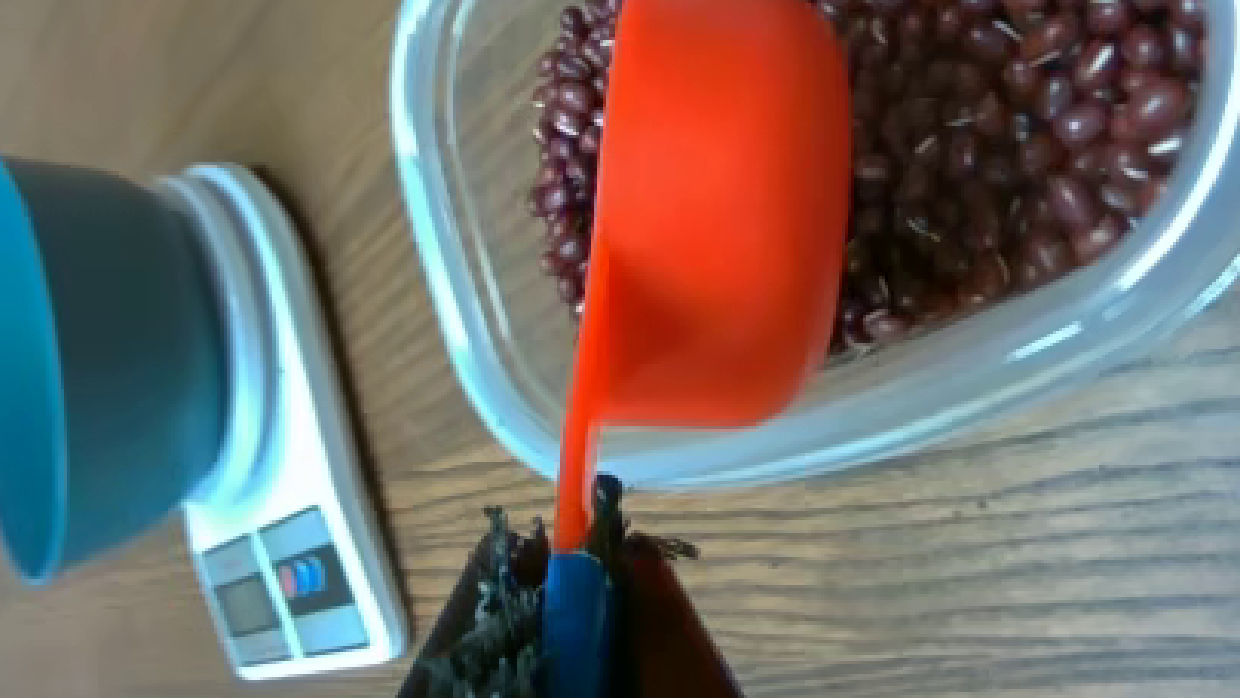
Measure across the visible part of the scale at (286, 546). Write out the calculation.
Real span ~ 20.9 cm
Edges: (185, 172), (321, 671)
Span in pixels = sqrt((321 - 185)**2 + (671 - 172)**2) = 517 px
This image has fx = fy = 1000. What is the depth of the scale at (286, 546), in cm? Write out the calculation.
Depth = focal length * real span / span in pixels = 1000 * 20.9 / 517 = 40.4 cm
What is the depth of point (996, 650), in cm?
20.1
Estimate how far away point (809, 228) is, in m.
0.111
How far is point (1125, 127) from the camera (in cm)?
13.7
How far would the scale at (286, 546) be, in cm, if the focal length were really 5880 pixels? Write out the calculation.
Depth = focal length * real span / span in pixels = 5880 * 20.9 / 517 = 237.7 cm
